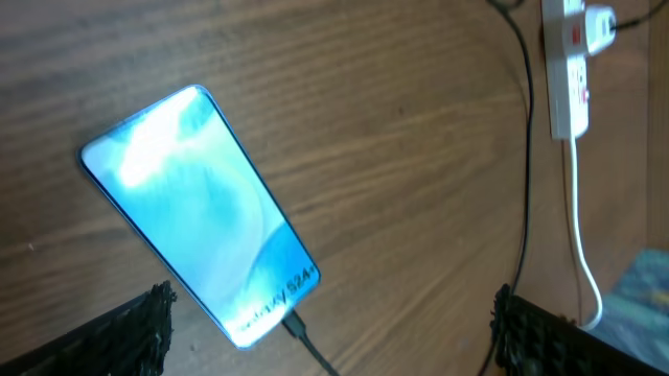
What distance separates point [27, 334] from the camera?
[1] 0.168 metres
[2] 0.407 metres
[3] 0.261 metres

[1] 0.168 metres

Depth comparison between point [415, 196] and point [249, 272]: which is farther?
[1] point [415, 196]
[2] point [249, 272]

[1] point [415, 196]

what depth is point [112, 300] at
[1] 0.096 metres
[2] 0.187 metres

[2] 0.187 metres

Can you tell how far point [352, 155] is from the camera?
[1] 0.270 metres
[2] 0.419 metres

[1] 0.270 metres

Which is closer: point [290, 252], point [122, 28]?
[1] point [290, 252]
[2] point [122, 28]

[2] point [122, 28]

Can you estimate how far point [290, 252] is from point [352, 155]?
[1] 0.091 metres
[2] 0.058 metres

[1] 0.091 metres

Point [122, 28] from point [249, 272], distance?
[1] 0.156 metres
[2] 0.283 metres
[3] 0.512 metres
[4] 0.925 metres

[1] 0.156 metres

